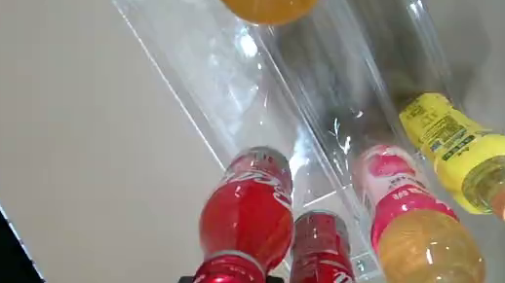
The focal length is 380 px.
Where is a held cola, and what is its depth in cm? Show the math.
Position in the image: (246, 226)
Endpoints: (200, 239), (288, 249)
Size in pixels = sqrt((288 - 200)^2 + (249 - 239)^2) = 89 px
Actual size: about 4.2 cm
Depth = focal length * actual size / size in pixels = 380 * 4.2 / 89 = 17.9 cm
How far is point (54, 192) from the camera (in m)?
0.558
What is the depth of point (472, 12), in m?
0.403
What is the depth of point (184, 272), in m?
0.597
